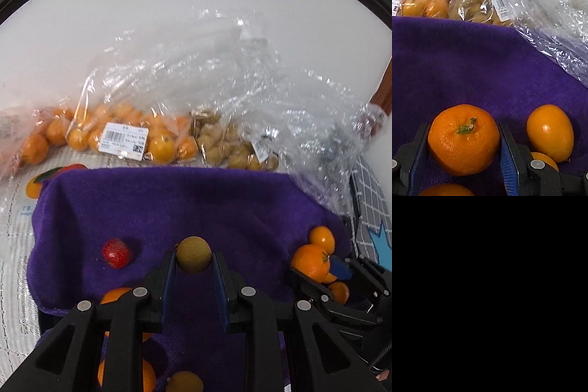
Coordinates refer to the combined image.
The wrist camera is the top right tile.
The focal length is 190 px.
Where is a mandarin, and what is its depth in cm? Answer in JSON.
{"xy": [464, 138], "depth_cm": 9.3}
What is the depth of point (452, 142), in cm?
9.3
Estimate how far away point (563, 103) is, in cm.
14.0
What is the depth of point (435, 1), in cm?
24.1
